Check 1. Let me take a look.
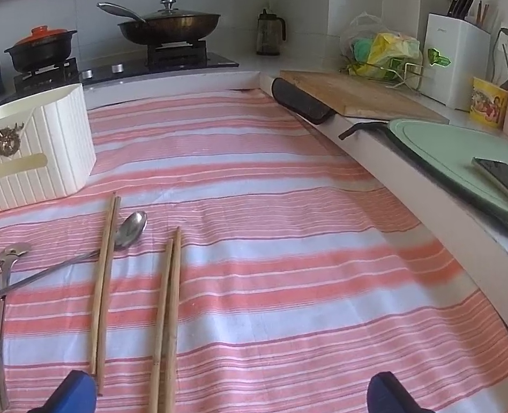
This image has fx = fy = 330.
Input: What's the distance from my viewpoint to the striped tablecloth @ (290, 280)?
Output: around 10.2 inches
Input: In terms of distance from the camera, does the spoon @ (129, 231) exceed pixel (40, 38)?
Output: no
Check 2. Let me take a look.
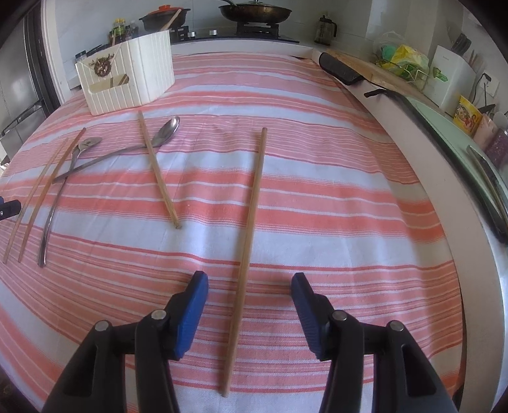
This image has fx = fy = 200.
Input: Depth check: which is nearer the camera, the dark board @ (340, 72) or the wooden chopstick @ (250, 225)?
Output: the wooden chopstick
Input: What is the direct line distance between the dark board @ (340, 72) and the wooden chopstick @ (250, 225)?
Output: around 16.8 inches
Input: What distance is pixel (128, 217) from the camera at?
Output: around 5.6 inches
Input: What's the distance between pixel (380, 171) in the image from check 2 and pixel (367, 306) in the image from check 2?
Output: around 6.0 inches
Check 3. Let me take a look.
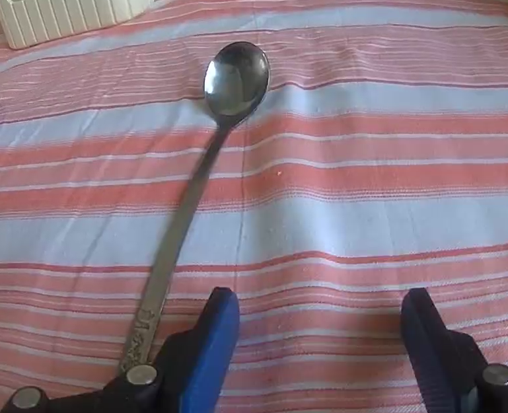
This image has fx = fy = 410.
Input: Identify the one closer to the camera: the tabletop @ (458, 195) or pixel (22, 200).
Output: the tabletop @ (458, 195)
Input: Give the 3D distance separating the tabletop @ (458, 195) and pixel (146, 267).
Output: around 4.8 inches
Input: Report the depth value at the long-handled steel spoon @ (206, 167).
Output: around 6.9 inches
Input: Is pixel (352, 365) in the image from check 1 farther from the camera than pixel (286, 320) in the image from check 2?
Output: yes
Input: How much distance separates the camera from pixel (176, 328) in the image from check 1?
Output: around 8.4 inches
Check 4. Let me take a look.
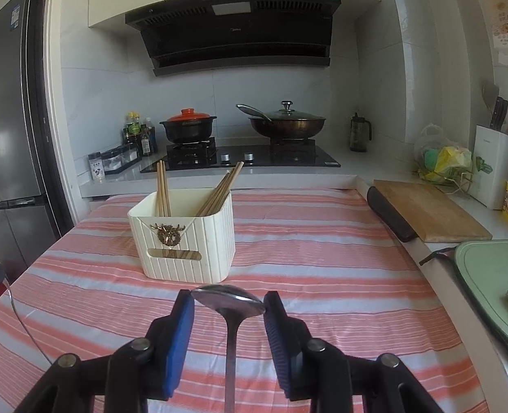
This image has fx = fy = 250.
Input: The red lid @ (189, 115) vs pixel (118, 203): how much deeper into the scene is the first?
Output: around 9.5 inches
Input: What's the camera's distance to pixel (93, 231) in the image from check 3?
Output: around 6.3 inches
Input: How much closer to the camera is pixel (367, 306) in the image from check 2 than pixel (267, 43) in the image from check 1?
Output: 42.7 inches
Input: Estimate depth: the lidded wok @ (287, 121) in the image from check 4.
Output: around 34.8 inches
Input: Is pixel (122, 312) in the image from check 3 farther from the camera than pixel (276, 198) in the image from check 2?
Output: no
